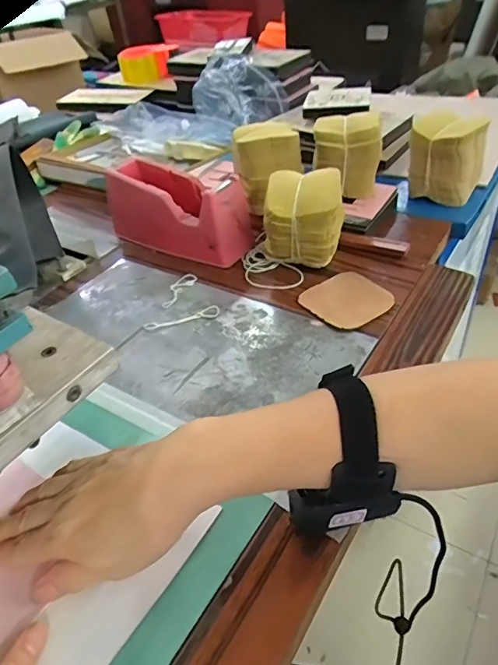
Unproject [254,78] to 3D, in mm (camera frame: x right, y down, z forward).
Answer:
(10, -415, 782)

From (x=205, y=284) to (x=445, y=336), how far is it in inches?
10.44

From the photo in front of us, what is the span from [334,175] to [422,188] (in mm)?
198

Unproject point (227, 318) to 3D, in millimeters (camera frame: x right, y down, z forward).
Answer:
(-23, -14, 506)

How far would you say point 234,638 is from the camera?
0.283 metres

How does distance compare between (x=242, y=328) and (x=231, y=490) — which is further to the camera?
(x=242, y=328)

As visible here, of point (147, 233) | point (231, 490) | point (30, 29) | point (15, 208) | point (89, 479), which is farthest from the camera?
point (30, 29)

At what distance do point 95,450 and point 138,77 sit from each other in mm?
978

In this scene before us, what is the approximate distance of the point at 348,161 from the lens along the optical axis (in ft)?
1.915

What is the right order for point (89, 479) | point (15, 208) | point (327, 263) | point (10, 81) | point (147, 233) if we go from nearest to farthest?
point (89, 479) < point (15, 208) < point (327, 263) < point (147, 233) < point (10, 81)

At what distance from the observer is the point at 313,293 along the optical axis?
51.3 cm

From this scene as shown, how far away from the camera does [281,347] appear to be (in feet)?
1.535

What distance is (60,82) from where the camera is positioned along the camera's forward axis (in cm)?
183.2

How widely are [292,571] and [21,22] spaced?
9.339ft

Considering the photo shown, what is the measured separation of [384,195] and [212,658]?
555 millimetres

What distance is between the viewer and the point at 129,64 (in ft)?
3.547

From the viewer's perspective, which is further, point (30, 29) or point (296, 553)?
point (30, 29)

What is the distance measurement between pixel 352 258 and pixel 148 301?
24.6cm

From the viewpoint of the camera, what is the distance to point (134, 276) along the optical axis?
58.8 cm

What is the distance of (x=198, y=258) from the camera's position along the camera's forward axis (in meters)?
0.589

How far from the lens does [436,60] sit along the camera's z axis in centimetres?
219.5

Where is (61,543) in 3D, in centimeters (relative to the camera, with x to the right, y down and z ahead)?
(-10.9, 12.3, 27.9)

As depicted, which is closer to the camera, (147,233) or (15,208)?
(15,208)
